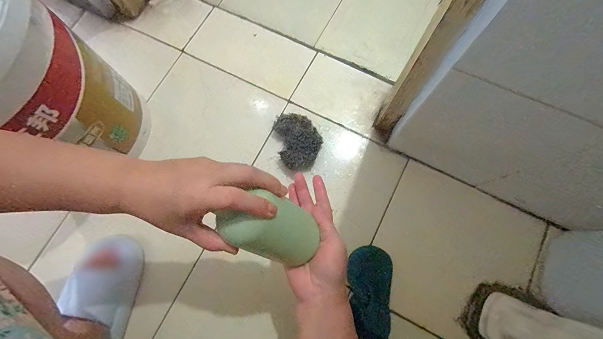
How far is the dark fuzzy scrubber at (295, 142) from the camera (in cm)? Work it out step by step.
Edge pixels: (295, 113), (295, 171)
Real size ≈ 12.7 cm
Size in pixels = 171 − 113 = 58 px
Focal length ≈ 270 px
Distance = focal length × real size ÷ size in pixels = 270 × 12.7 ÷ 58 = 59.1 cm
